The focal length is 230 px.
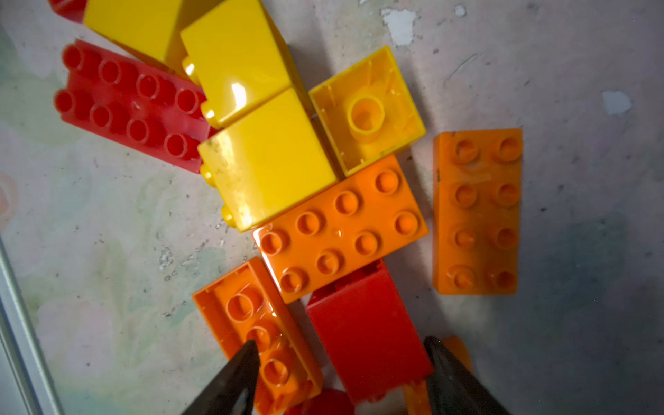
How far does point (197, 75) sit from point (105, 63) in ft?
0.140

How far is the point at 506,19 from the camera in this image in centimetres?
9.8

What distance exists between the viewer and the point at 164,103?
0.095 m

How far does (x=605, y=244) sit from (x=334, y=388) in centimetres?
13.7

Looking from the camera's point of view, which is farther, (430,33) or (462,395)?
(430,33)

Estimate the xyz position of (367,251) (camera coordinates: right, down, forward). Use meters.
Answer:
(0.013, 0.013, 0.089)

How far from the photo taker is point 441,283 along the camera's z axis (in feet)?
0.320

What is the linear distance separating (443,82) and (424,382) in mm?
115

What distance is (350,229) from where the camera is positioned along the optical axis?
8.8cm

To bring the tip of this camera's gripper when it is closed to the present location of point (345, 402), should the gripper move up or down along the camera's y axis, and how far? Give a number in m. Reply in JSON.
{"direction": "down", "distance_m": 0.032}

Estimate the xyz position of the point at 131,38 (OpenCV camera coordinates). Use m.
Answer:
(-0.071, -0.057, 0.081)

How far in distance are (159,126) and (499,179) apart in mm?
138

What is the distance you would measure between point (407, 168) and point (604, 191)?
0.084 m

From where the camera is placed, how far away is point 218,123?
0.084 m

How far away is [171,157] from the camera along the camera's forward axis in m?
0.098

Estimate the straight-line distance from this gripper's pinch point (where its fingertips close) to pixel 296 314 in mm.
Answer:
26

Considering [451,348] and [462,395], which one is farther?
[451,348]

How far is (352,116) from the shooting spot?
8.8 centimetres

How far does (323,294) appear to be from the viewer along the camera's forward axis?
0.300 feet

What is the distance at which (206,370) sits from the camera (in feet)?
0.403

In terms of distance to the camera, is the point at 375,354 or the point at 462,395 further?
the point at 375,354

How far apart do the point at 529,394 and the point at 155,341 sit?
18.9 centimetres

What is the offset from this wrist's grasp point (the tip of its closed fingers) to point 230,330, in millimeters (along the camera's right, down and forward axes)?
(-48, -1, 11)

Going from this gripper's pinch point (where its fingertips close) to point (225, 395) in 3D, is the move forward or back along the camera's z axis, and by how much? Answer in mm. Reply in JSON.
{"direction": "back", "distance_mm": 27}

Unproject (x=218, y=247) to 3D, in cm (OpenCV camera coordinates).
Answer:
(-5.8, 1.6, 11.7)
